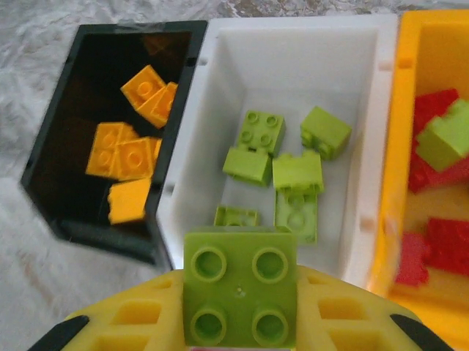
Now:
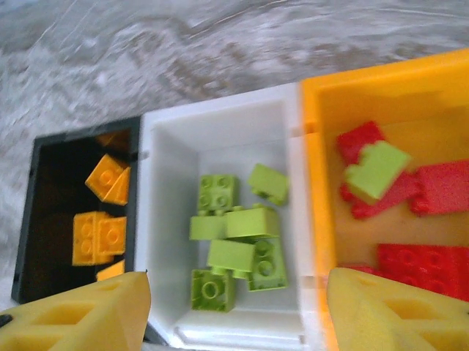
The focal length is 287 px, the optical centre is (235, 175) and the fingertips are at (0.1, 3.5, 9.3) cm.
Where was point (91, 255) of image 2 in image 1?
[108, 167]
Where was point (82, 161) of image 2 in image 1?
[120, 68]
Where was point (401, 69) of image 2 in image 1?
out of view
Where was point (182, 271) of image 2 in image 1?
[207, 203]
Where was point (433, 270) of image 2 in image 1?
out of view
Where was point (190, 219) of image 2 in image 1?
[228, 150]
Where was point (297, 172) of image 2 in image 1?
[377, 109]
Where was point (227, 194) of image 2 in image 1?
[273, 135]
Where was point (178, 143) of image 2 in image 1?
[232, 67]
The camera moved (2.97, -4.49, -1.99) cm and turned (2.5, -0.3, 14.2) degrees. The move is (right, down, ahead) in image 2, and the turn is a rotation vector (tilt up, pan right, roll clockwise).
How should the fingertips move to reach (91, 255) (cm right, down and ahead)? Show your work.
In image 1: (108, 167)
Lens distortion: small
With the camera's turn undone = (108, 167) rotated by (-2.5, 0.3, -14.2) degrees = (113, 211)
Shift in y = 211 - 255 = -44 px
Pixels from centre = 211 - 175 = 36 px
Depth = (focal length * move down - pixels from centre * move ahead) / shift = (287 * (-4.49) - 36 * (-1.99)) / (-44) = (-1288.63 - (-71.64)) / (-44) = -1216.99 / (-44) = 27.7 cm
Right of the camera: about -14.1 cm
Down from the camera: about 7.8 cm
From the fingertips = (right, down, depth) - fingertips = (-14.1, 7.8, 27.7) - (0.1, 3.5, 9.3) = (-14.2, 4.3, 18.4) cm
Between the fingers? no
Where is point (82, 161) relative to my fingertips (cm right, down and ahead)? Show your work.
In image 1: (120, 68)
Lens distortion: small
With the camera's turn undone = (120, 68) rotated by (-2.5, 0.3, -14.2) degrees = (102, 113)
Shift in y = 113 - 161 = -48 px
Pixels from centre = 113 - 175 = -62 px
Depth = (focal length * move down - pixels from centre * move ahead) / shift = (287 * (-4.49) - (-62) * (-1.99)) / (-48) = (-1288.63 - 123.38) / (-48) = -1412.01 / (-48) = 29.4 cm
Right of the camera = (x - centre x) * depth / focal length = (82 - 235) * 29.4 / 287 = -15.7 cm
Down from the camera = (y - centre y) * depth / focal length = (161 - 175) * 29.4 / 287 = -1.4 cm
From the fingertips = (right, down, depth) - fingertips = (-15.7, -1.4, 29.4) - (0.1, 3.5, 9.3) = (-15.8, -4.9, 20.1) cm
Between the fingers? no
